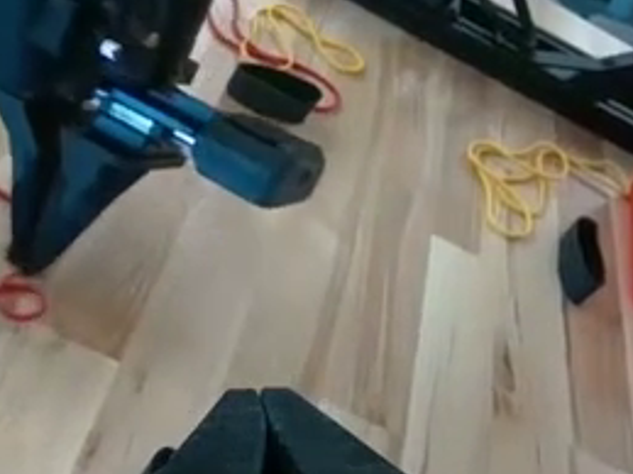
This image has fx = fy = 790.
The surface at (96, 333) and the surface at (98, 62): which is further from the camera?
surface at (96, 333)
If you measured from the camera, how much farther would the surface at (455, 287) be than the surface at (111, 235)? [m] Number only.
0.094
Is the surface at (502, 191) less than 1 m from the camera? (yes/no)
yes
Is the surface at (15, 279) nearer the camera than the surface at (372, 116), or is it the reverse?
surface at (15, 279)
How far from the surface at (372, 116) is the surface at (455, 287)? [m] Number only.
0.132
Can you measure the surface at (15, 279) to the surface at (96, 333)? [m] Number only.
0.041
